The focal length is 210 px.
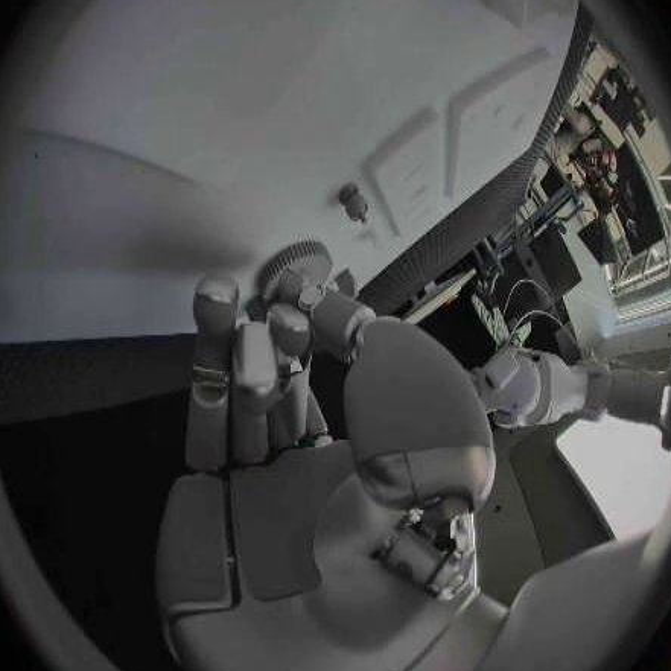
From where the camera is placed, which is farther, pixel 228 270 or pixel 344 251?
pixel 344 251

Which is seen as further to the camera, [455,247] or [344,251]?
[455,247]

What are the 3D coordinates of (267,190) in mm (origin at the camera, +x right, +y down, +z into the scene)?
(-33, -56, 86)

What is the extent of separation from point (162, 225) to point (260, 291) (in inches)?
3.61

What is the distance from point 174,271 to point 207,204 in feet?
0.132

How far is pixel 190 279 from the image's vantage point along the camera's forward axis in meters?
0.101

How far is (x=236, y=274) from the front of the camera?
0.123 metres

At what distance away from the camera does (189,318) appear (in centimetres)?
12.9

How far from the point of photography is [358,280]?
25.8cm

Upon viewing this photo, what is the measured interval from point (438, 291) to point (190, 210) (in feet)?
4.354

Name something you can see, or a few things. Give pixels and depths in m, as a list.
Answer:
- small peg [350,200]: 0.110 m
- toothed wheel [289,259]: 0.128 m

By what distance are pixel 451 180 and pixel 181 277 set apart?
8.61 inches

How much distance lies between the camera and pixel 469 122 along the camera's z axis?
9.0 cm

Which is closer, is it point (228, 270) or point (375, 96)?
point (375, 96)

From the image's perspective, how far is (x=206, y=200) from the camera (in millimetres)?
71

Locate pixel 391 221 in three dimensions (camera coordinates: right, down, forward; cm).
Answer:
(5.2, -8.3, 17.1)

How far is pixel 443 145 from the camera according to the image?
0.107 meters

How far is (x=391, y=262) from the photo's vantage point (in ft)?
0.909
